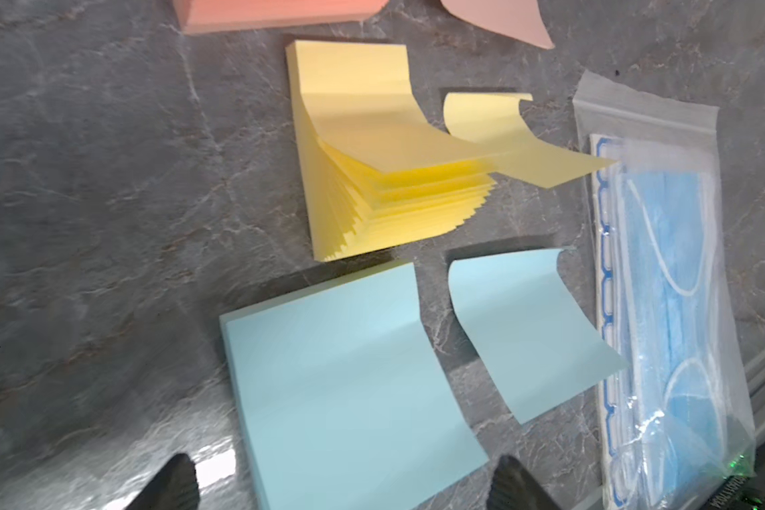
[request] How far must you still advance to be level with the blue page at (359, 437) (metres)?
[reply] Something like 0.044 metres.
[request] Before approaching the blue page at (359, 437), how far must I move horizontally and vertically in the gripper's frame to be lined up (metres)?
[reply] The gripper should go 0.008 metres right and 0.042 metres down.
